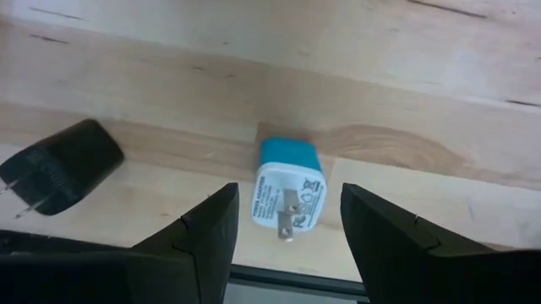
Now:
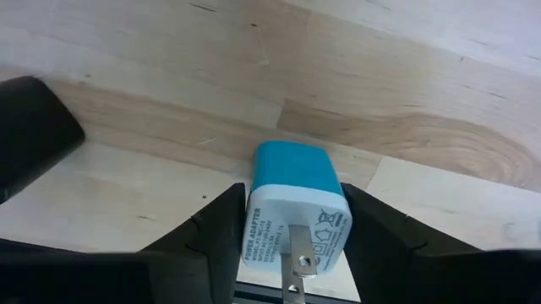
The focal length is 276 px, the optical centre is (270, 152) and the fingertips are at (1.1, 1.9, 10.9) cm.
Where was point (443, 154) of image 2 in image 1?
[380, 153]
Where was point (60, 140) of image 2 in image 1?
[108, 161]
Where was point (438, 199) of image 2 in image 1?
[384, 187]
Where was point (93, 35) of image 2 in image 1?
[128, 89]
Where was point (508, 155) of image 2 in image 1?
[428, 151]
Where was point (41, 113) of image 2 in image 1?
[96, 143]
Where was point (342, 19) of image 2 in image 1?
[290, 67]
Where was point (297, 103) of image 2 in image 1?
[268, 124]
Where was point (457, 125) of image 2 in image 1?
[385, 131]
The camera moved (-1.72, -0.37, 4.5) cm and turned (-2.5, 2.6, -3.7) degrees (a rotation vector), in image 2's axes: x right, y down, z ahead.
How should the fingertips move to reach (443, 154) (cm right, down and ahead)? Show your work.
Match in image 1: (380, 153)
Lens distortion: small
With the camera's turn undone = (380, 153) rotated by (2.5, -2.6, 3.7) degrees = (366, 148)
Shift in x = 366 - 443 = -77 px
Pixels from centre = 366 - 270 = 96 px
Depth = (focal length · move right - pixels from centre · move ahead) / shift = (276 · (-1.72) - 96 · 4.5) / (-77) = (-474.72 - 432) / (-77) = -906.72 / (-77) = 11.8 cm
Right of the camera = (x - centre x) · depth / focal length = (443 - 270) · 11.8 / 276 = 7.4 cm
Down from the camera = (y - centre y) · depth / focal length = (154 - 152) · 11.8 / 276 = 0.1 cm
Offset = (right, down, depth) - fingertips = (7.4, 0.1, 11.8) - (1.1, 1.9, 10.9) = (6.3, -1.8, 0.9) cm
If I closed now, would that point be between the fingertips? no
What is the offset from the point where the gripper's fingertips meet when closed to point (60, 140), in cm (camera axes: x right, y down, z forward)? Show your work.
Match in image 1: (108, 161)
Lens distortion: small
With the camera's turn undone = (108, 161) rotated by (2.5, -2.6, 3.7) degrees = (91, 138)
Shift in x = 91 - 60 = 31 px
Pixels from centre = 91 - 270 = -179 px
Depth = (focal length · move right - pixels from centre · move ahead) / shift = (276 · (-1.72) - (-179) · 4.5) / 31 = (-474.72 - (-805.5)) / 31 = 330.78 / 31 = 10.7 cm
Right of the camera = (x - centre x) · depth / focal length = (60 - 270) · 10.7 / 276 = -8.1 cm
Down from the camera = (y - centre y) · depth / focal length = (140 - 152) · 10.7 / 276 = -0.5 cm
Offset = (right, down, depth) - fingertips = (-8.1, -0.5, 10.7) - (1.1, 1.9, 10.9) = (-9.2, -2.4, -0.2) cm
If I closed now, would that point be between the fingertips? no
